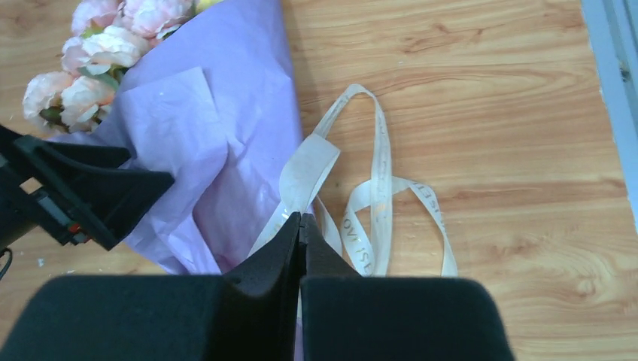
What's the depth of the cream ribbon at column 380, row 188 in this frame?
Answer:
33cm
I'd like the distance from the camera to the spot at pixel column 83, row 98.
Answer:
33cm
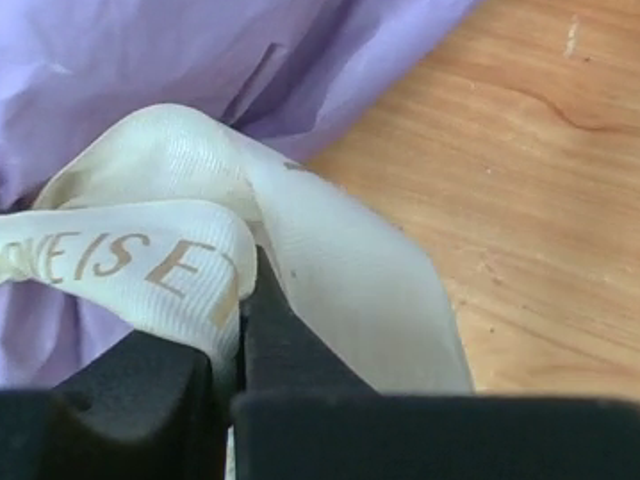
What's the depth of the cream ribbon at column 127, row 247 in this frame?
Answer:
13cm
I'd like the distance from the camera to the spot at pixel column 202, row 104.
Answer:
16cm
